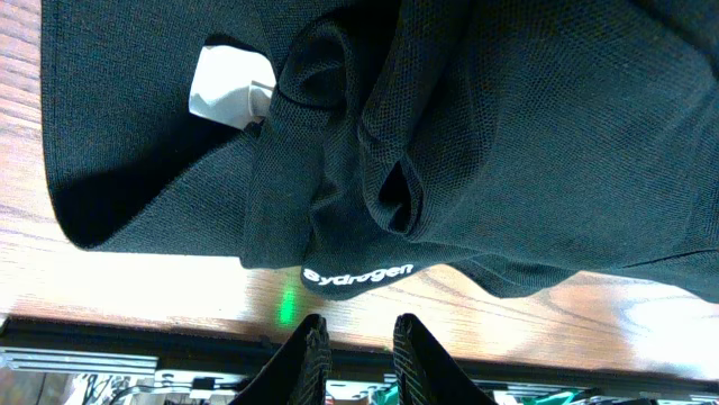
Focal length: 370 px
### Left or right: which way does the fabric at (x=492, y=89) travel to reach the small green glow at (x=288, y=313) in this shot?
left

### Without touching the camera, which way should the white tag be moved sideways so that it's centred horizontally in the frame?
right

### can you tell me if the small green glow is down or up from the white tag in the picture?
down

